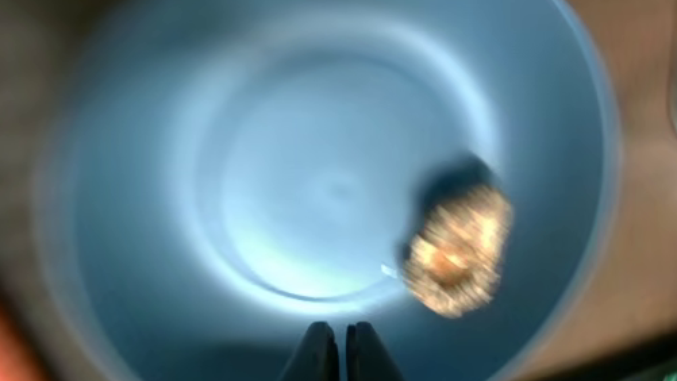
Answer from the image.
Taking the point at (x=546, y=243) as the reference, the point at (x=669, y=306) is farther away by 3.5 inches.
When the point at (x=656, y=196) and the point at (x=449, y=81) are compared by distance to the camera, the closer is the point at (x=449, y=81).
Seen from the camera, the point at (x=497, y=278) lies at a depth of 8.0 inches.
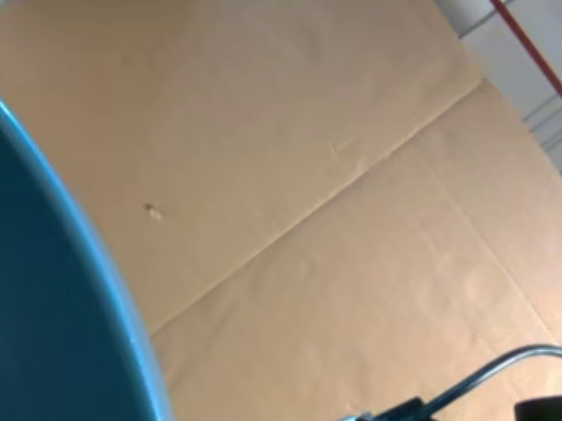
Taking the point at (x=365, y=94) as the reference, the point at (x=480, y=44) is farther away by 79.6 inches.
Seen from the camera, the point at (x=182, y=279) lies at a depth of 26.1 inches.
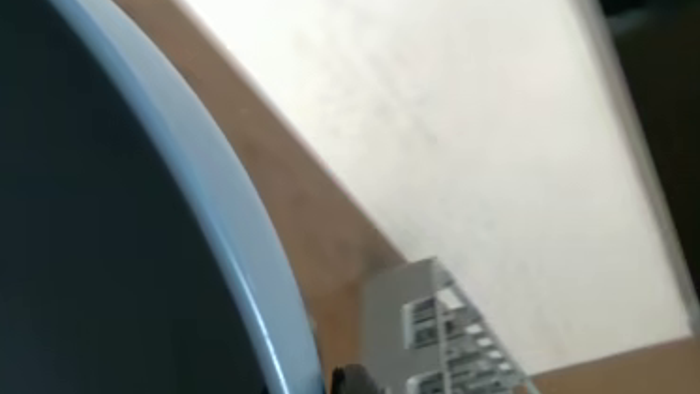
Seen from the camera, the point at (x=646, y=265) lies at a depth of 39.3 inches.
